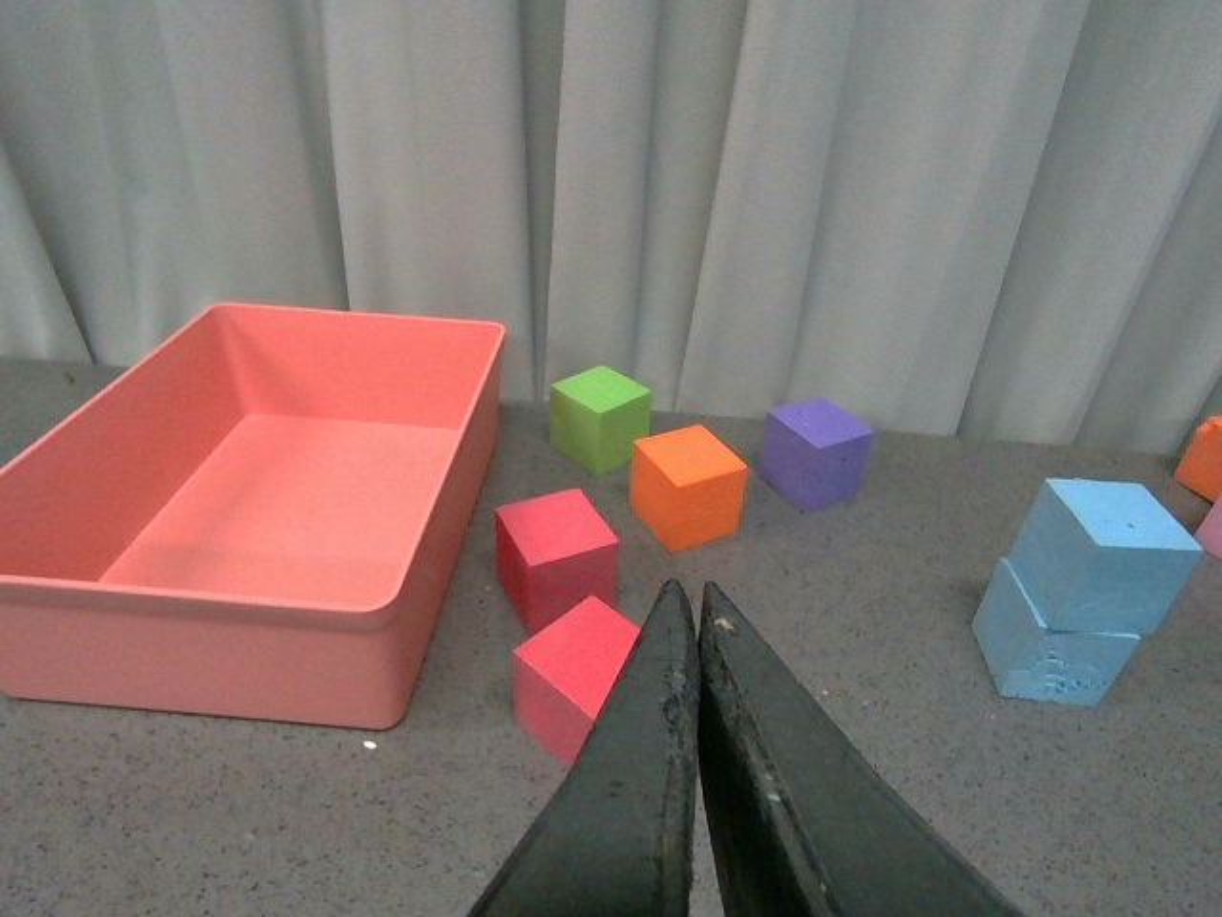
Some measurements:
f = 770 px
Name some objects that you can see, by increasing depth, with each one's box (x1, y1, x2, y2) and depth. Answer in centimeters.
- pink cube: [514, 596, 640, 766]; 37.9 cm
- light blue cube: [1008, 480, 1201, 634]; 38.9 cm
- light blue cube: [972, 560, 1140, 707]; 43.8 cm
- pink cube: [495, 489, 619, 634]; 45.6 cm
- orange cube: [628, 424, 747, 552]; 52.4 cm
- pink plastic bin: [0, 304, 504, 728]; 56.4 cm
- purple cube: [758, 399, 873, 512]; 57.3 cm
- pink cube: [1195, 501, 1222, 558]; 59.3 cm
- green cube: [550, 367, 651, 474]; 60.3 cm
- gray curtain: [0, 0, 1222, 451]; 60.4 cm
- orange cube: [1174, 415, 1222, 502]; 65.6 cm

